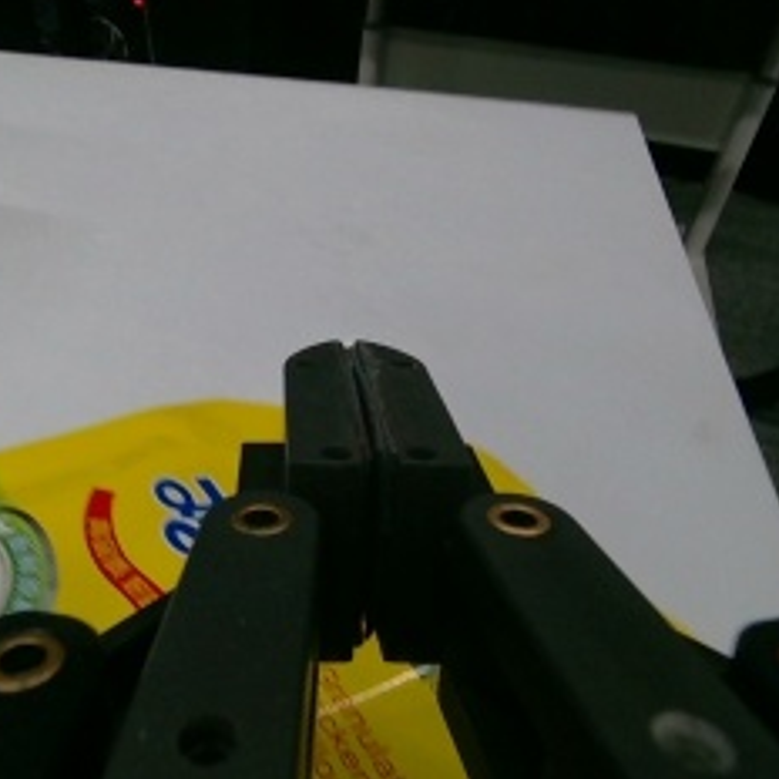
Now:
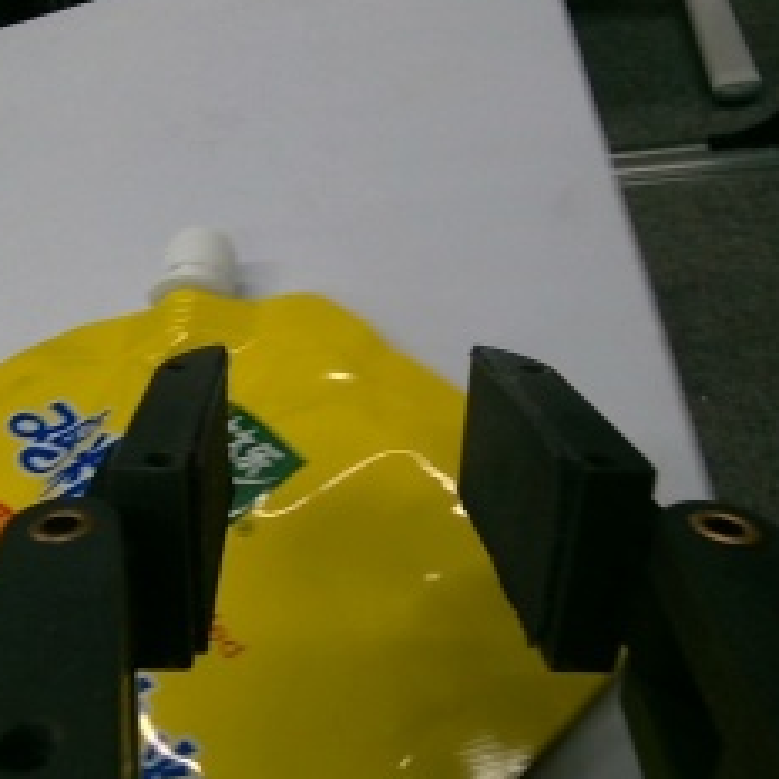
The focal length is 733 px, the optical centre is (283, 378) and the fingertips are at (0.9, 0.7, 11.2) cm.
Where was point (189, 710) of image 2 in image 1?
out of view
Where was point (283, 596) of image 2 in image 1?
out of view
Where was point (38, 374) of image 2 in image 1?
[181, 440]
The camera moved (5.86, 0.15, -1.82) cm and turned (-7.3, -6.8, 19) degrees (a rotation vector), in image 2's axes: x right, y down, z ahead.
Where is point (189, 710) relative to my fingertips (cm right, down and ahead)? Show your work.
In image 1: out of view, so can't triangulate
Depth by eye ≈ 12.0 cm
Right of the camera = (x - centre x) · depth / focal length = (189 - 283) · 12.0 / 733 = -1.5 cm
Down from the camera = (y - centre y) · depth / focal length = (710 - 378) · 12.0 / 733 = 5.4 cm
From the fingertips = (right, down, depth) - fingertips = (-1.5, 5.4, 12.0) - (0.9, 0.7, 11.2) = (-2.4, 4.7, 0.8) cm
Between the fingers? no
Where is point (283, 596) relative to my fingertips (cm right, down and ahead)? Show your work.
In image 1: out of view, so can't triangulate
Depth by eye ≈ 13.0 cm
Right of the camera = (x - centre x) · depth / focal length = (283 - 283) · 13.0 / 733 = 0.0 cm
Down from the camera = (y - centre y) · depth / focal length = (596 - 378) · 13.0 / 733 = 3.9 cm
From the fingertips = (right, down, depth) - fingertips = (0.0, 3.9, 13.0) - (0.9, 0.7, 11.2) = (-0.9, 3.2, 1.8) cm
Between the fingers? no
